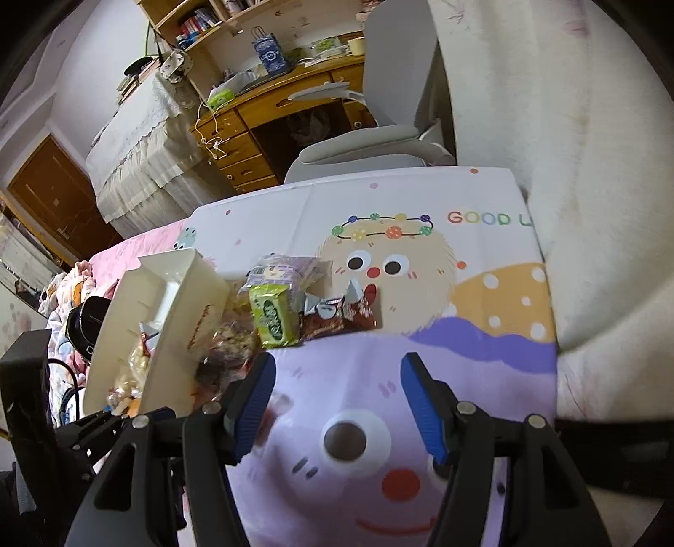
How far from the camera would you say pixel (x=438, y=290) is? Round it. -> The camera is 25 centimetres from pixel (x=438, y=290).
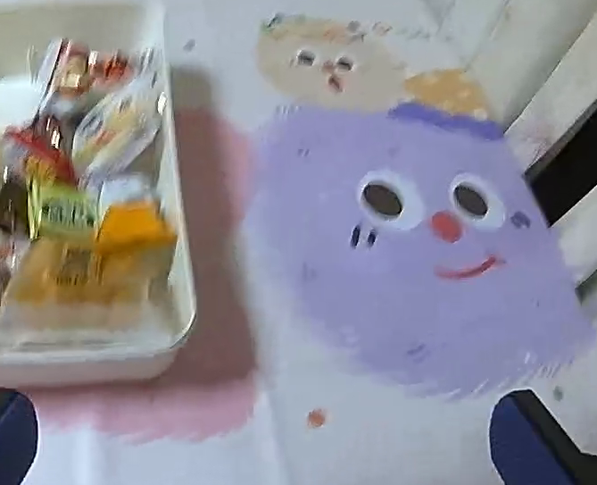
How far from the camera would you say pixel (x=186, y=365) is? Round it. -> The camera is 38 centimetres from pixel (x=186, y=365).
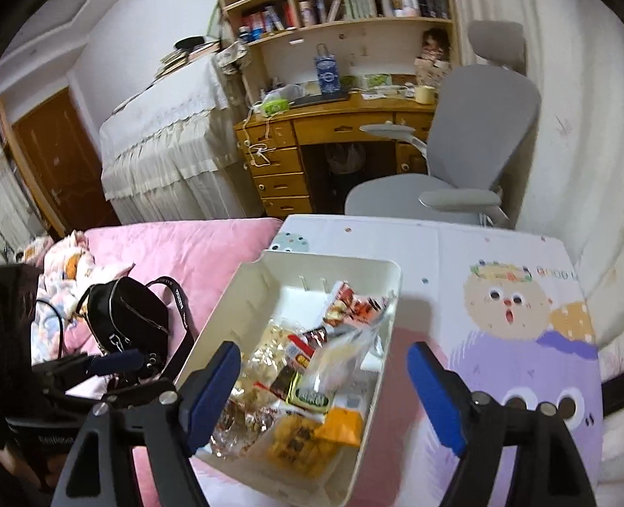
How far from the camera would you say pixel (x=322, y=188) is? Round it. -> The camera is 162 centimetres from pixel (x=322, y=188).
